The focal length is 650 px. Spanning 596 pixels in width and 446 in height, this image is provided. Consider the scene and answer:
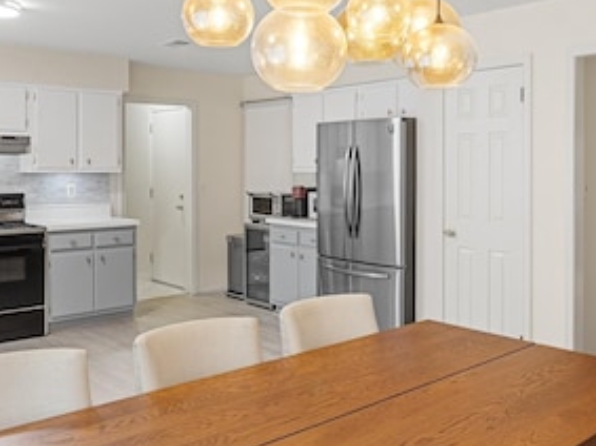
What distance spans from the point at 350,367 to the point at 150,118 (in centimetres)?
613

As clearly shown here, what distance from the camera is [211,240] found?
696 cm

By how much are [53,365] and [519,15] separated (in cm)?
349

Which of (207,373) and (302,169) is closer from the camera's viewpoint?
(207,373)

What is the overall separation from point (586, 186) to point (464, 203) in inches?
30.6

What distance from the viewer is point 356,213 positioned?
16.5ft

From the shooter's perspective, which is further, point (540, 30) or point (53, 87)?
point (53, 87)

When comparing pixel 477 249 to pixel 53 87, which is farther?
pixel 53 87

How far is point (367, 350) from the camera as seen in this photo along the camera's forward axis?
7.38ft

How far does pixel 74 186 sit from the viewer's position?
6.03 metres

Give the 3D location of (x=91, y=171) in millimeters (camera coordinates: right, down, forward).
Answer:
(-1846, -473, 5925)

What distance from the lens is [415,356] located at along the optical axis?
2176 millimetres

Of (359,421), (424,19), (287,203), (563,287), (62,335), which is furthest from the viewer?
(287,203)

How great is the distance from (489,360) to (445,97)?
2.75 meters

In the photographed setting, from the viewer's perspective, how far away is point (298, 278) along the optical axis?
5924 millimetres

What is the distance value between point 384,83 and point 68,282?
3.06 metres

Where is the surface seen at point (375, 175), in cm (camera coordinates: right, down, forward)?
(59, -36, 490)

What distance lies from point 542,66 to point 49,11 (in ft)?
10.4

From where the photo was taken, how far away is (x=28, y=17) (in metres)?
4.42

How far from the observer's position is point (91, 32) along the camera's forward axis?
4875 millimetres

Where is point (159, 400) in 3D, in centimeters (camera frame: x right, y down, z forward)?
(-36, 47, 177)

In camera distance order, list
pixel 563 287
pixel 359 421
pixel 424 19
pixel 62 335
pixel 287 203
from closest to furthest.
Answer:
pixel 359 421
pixel 424 19
pixel 563 287
pixel 62 335
pixel 287 203

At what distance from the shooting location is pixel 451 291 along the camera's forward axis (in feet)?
14.9
